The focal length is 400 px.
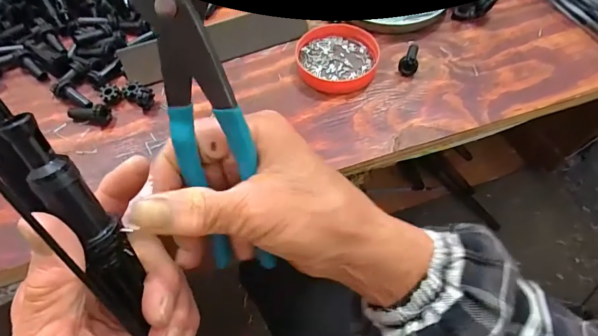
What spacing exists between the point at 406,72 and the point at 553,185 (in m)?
1.012

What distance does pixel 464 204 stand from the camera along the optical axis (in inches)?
46.47

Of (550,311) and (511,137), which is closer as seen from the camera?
(550,311)

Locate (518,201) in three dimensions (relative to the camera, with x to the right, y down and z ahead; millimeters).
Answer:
(658, 101, 1204)

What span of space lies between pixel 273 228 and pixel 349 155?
0.176m

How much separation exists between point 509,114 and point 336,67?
16.8 centimetres

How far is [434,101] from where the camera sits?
1.249 feet

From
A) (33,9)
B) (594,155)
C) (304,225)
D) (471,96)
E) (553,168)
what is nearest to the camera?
(304,225)

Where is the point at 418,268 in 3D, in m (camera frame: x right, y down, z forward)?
(0.060, 0.051, 0.204)

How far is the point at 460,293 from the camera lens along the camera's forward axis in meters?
0.199

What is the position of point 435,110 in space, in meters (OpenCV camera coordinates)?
(0.127, -0.054, 0.374)

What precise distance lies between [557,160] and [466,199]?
0.922 feet

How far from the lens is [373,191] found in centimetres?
126.1

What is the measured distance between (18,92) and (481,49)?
1.561 feet

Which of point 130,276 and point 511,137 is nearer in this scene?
point 130,276

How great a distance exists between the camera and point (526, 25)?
43.9 cm

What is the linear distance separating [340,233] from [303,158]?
4.1 cm

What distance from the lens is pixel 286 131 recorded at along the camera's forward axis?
8.08 inches

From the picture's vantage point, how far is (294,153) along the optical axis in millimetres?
199

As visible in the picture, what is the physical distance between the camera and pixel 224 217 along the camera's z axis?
186 millimetres

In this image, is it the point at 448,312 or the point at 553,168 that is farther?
the point at 553,168

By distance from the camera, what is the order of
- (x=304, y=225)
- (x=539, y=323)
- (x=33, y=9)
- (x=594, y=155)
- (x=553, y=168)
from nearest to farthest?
(x=304, y=225), (x=539, y=323), (x=33, y=9), (x=553, y=168), (x=594, y=155)

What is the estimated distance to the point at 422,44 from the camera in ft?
1.390
